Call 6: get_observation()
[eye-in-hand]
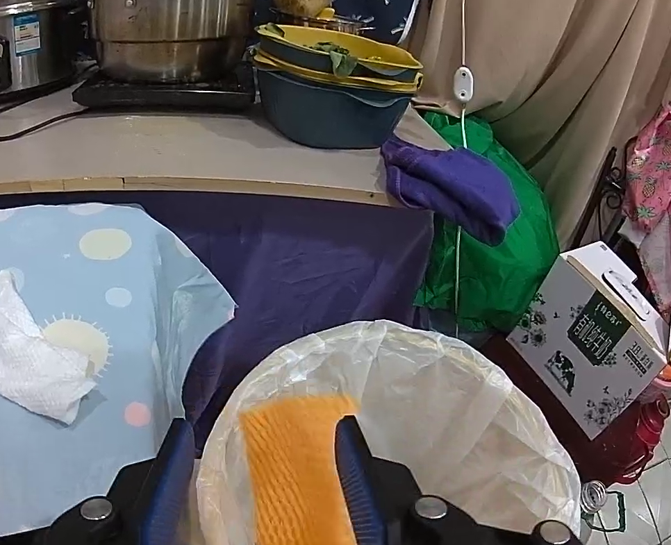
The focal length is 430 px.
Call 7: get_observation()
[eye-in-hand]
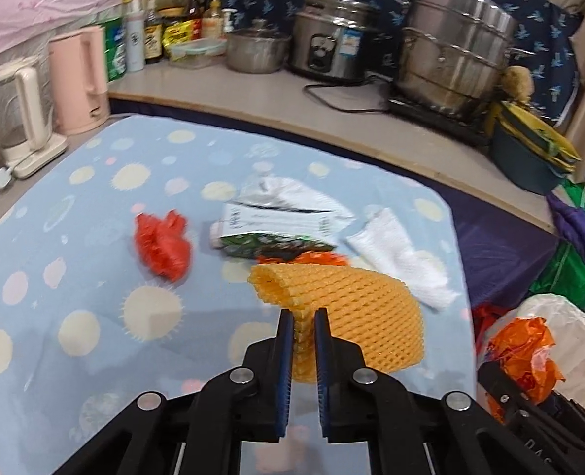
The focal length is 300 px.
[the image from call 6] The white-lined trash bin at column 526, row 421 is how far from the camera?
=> ~29 centimetres
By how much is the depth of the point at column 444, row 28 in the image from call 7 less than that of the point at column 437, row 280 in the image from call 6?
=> 25 centimetres
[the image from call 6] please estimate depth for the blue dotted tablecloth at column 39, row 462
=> ~20 centimetres
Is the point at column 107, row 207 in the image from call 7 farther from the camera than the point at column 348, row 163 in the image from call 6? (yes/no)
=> no
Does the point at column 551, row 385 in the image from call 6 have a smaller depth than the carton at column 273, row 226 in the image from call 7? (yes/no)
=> no
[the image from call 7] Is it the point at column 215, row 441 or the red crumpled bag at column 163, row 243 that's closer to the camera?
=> the point at column 215, row 441
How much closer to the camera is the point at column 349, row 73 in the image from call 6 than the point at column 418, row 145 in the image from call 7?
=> 9 centimetres
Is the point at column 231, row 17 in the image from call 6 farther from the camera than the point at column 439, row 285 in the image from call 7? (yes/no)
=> yes
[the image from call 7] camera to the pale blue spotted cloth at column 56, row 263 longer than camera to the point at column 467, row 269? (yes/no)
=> no
